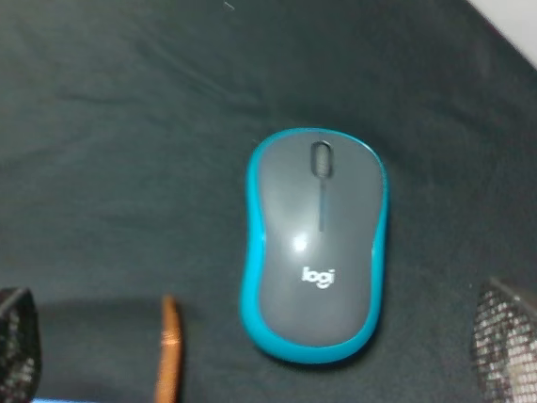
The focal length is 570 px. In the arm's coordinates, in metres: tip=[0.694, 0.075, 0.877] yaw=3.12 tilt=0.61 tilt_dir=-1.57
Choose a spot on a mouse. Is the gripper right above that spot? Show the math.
Mouse: pixel (316, 181)
Going straight down, the gripper lands at: (237, 312)
Offset right in the image ≈ 0.030 m
Offset up in the image ≈ 0.049 m
Image right, in the arm's axes = (cos(yaw), sin(yaw)) = (cos(3.12), sin(3.12)) = (-1.000, 0.022)
Image up, in the arm's axes = (-sin(yaw), cos(yaw)) = (-0.022, -1.000)
Move = offset right × image right + offset up × image up = 0.030 × (-1.000, 0.022) + 0.049 × (-0.022, -1.000) = (-0.031, -0.048) m
Goal = tip + move = (0.694, 0.075) + (-0.031, -0.048) = (0.663, 0.027) m
Length of the move = √((-0.031)² + (-0.048)²) = 0.057 m
Lined up (within 0.02 m)? 0.057 ≥ 0.02, so no
